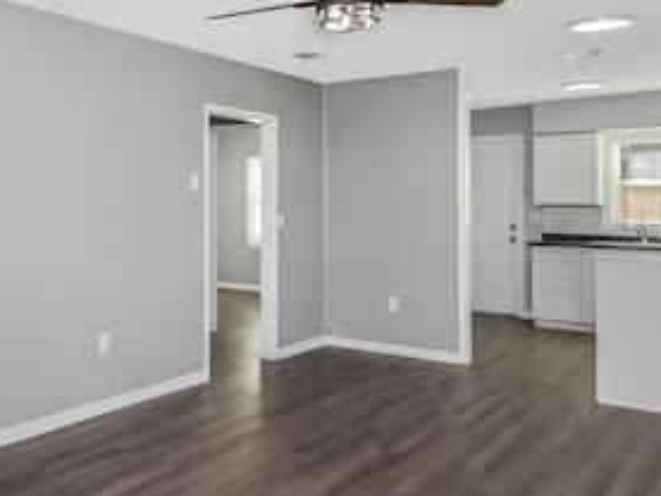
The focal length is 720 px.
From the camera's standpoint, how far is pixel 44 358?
4.16 m

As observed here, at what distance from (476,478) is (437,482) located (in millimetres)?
222

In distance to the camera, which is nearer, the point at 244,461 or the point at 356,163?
the point at 244,461

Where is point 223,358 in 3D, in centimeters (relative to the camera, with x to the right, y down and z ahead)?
(-98, 98, 645)

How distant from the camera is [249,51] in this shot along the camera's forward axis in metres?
5.37

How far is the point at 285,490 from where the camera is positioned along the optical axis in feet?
12.0

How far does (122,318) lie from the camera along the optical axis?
475cm

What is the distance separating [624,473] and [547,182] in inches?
197

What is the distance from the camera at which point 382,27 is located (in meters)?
4.73

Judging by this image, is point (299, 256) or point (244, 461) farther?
point (299, 256)

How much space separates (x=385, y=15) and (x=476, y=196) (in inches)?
205

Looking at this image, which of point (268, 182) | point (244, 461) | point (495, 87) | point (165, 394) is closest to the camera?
point (244, 461)

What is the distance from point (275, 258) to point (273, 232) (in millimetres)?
238

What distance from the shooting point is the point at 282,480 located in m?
3.77

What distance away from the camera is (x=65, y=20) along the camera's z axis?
13.7ft

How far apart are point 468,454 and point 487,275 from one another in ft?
17.1

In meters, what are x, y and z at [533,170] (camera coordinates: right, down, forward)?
(2.23, -0.92, 8.94)

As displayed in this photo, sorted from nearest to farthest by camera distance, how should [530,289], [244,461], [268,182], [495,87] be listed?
[244,461] < [268,182] < [495,87] < [530,289]

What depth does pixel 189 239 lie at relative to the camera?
5.32 meters

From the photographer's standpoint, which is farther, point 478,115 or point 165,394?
point 478,115

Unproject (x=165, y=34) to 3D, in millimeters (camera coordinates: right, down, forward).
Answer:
(-1127, -1462, 4736)

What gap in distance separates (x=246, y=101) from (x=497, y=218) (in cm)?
438

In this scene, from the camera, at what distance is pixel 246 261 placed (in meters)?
11.0
